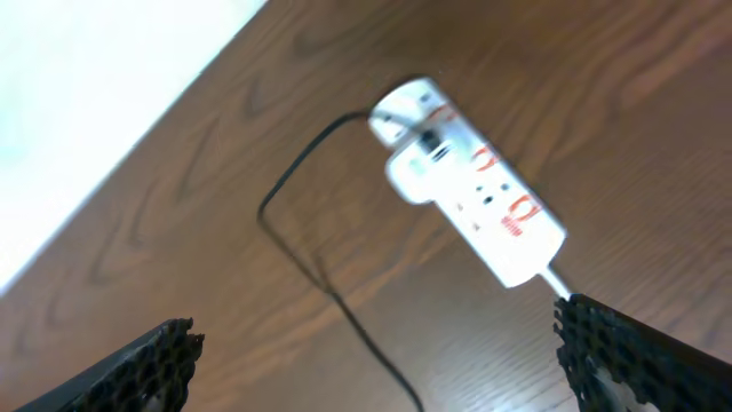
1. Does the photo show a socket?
Yes
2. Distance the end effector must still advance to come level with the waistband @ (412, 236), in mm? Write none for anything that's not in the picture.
none
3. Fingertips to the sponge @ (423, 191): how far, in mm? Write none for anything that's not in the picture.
none
